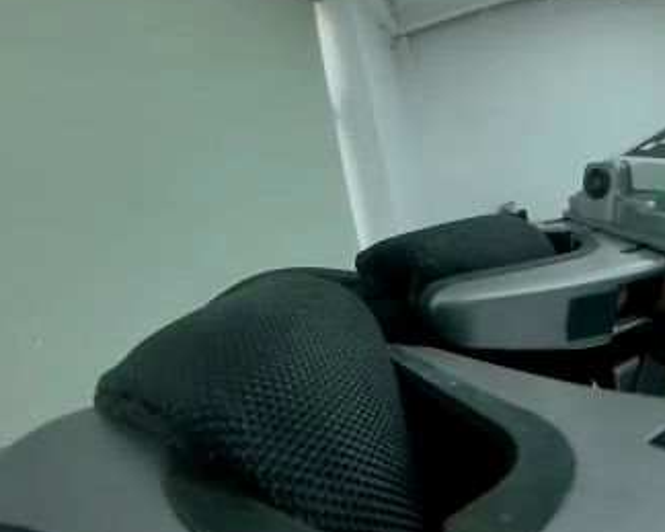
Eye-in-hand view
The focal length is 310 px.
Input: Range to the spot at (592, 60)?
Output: Around 73.4 in.
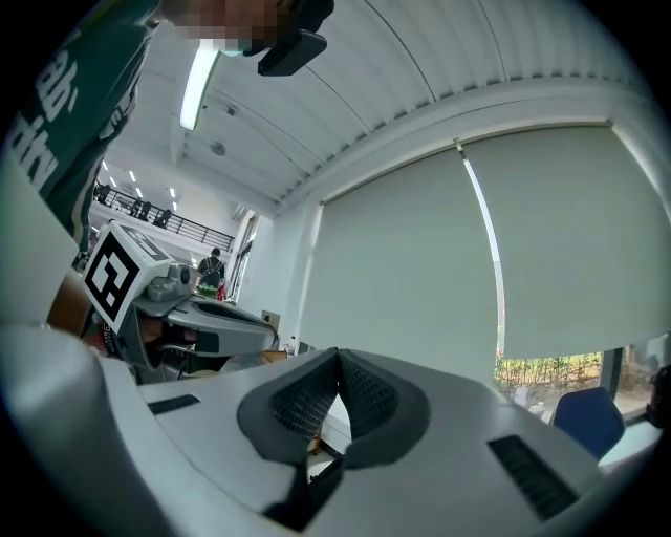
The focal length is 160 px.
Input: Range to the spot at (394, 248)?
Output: Around 53.6 in.
